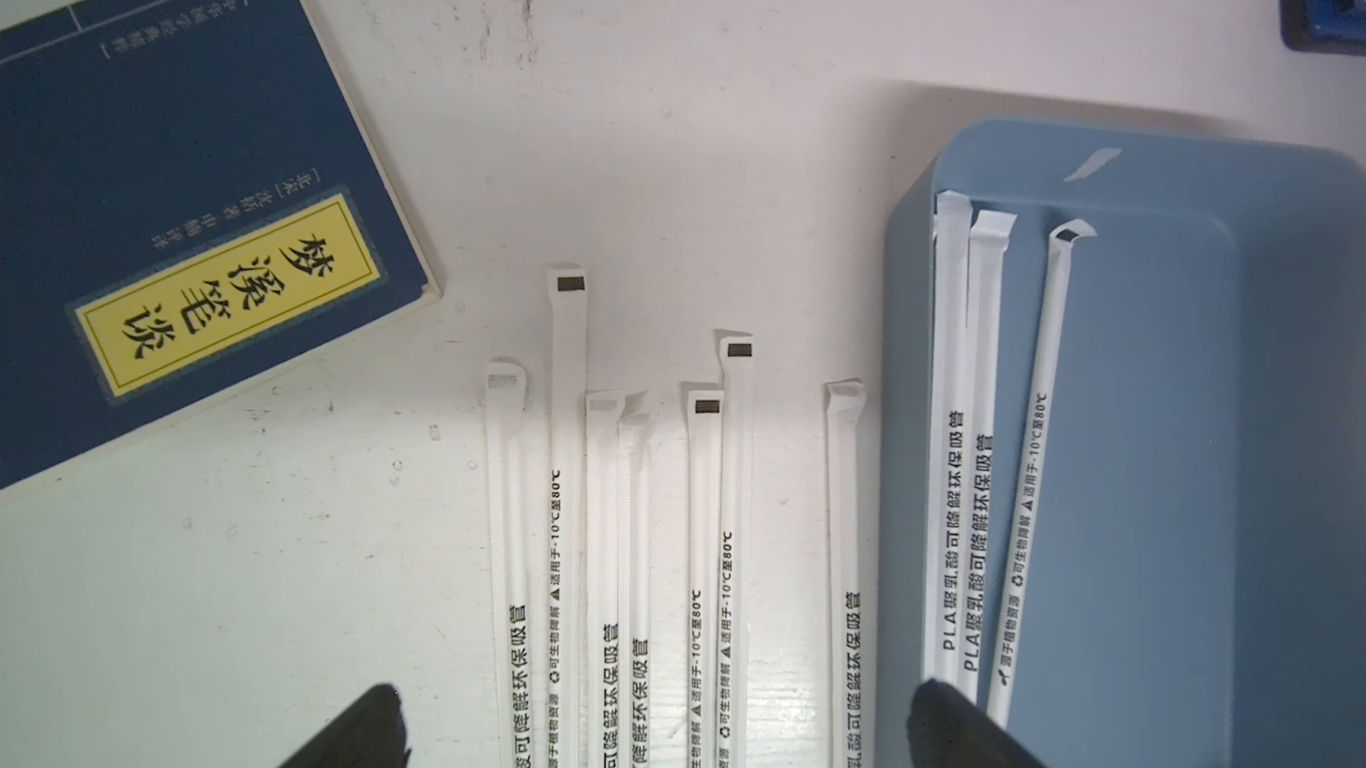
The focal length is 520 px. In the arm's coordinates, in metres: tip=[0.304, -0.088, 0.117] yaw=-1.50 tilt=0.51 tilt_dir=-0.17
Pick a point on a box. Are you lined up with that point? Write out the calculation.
Box: at (1145, 519)
Spot straight below the gripper: (634, 560)
Gap right in the image ~ 0.221 m
Gap up in the image ~ 0.010 m
Image right, in the arm's axes = (cos(yaw), sin(yaw)) = (cos(-1.50), sin(-1.50)) = (0.071, -0.997)
Image up, in the arm's axes = (-sin(yaw), cos(yaw)) = (0.997, 0.071)
Move = gap right * image right + gap up * image up = 0.221 * (0.071, -0.997) + 0.010 * (0.997, 0.071) = (0.026, -0.220) m
Target = tip + move = (0.304, -0.088) + (0.026, -0.220) = (0.330, -0.308) m
Distance to move = sqrt(0.026**2 + (-0.220)**2) = 0.222 m
Lined up (within 0.02 m)? 0.222 >= 0.02, so no
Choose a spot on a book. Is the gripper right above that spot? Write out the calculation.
Book: at (137, 158)
Spot straight below the gripper: (634, 560)
Gap right in the image ~ -0.166 m
Gap up in the image ~ 0.133 m
Image right, in the arm's axes = (cos(yaw), sin(yaw)) = (cos(-1.50), sin(-1.50)) = (0.071, -0.997)
Image up, in the arm's axes = (-sin(yaw), cos(yaw)) = (0.997, 0.071)
Move = gap right * image right + gap up * image up = -0.166 * (0.071, -0.997) + 0.133 * (0.997, 0.071) = (0.121, 0.175) m
Target = tip + move = (0.304, -0.088) + (0.121, 0.175) = (0.425, 0.087) m
Distance to move = sqrt(0.121**2 + 0.175**2) = 0.213 m
Lined up (within 0.02 m)? 0.213 >= 0.02, so no
